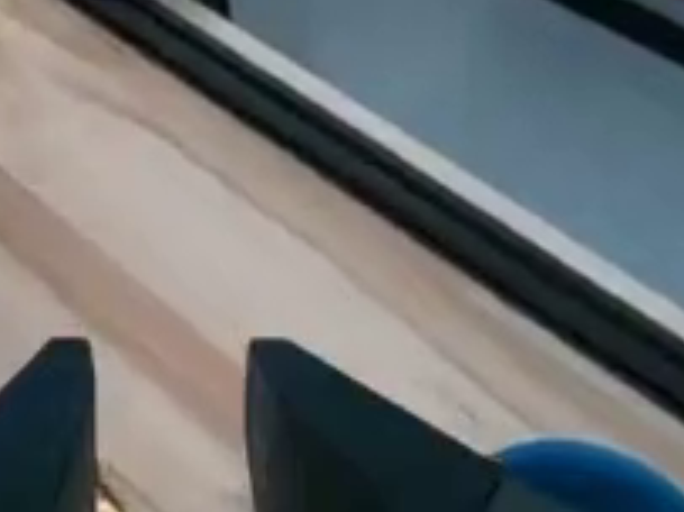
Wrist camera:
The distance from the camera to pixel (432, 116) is 1.555 m.
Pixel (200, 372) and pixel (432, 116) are 1.136 m apart.
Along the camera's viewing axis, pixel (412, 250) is 0.498 m out.
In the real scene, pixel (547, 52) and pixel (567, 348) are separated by 1.204 m, point to point.
